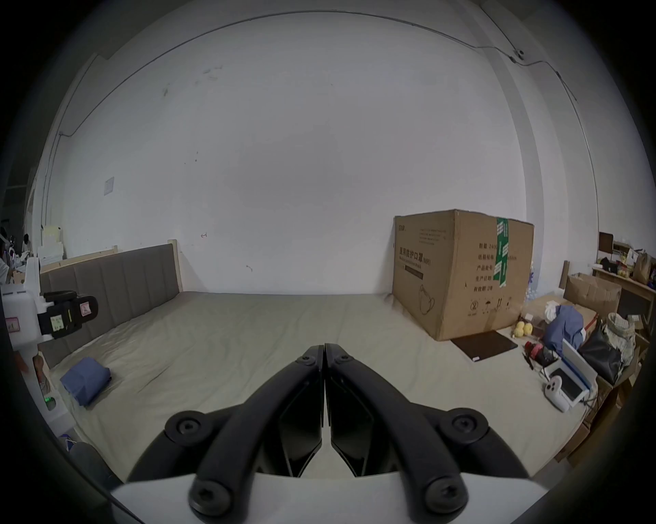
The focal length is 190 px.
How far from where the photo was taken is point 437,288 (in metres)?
0.664

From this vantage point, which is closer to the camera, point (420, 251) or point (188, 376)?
point (188, 376)

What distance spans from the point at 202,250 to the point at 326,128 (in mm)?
1133

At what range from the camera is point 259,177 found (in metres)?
1.068

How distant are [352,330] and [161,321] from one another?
918mm

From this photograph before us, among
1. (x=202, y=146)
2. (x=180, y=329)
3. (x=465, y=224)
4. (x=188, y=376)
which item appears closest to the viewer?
(x=188, y=376)

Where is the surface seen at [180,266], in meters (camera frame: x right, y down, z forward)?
(-1.077, 0.028, 1.160)

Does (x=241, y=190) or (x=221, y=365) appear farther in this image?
(x=241, y=190)

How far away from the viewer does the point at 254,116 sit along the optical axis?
98.5 centimetres

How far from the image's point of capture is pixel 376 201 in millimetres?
1097

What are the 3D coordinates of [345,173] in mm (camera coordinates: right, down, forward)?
(100, -525, 1064)

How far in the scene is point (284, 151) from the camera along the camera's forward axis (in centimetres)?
103.7

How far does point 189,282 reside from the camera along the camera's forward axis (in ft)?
3.872

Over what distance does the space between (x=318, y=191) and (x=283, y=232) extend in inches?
12.58

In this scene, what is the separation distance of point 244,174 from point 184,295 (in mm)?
901

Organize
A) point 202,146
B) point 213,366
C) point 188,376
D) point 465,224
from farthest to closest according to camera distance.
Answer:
point 202,146
point 465,224
point 213,366
point 188,376

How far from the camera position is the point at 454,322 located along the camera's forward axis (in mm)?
616

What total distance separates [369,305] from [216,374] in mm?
788

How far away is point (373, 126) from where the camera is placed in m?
0.994

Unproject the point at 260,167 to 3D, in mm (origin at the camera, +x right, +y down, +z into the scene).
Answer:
(-417, -586, 1055)

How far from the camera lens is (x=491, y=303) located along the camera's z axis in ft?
1.969

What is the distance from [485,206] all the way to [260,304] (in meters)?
1.638

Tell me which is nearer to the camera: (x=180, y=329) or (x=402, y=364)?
(x=402, y=364)
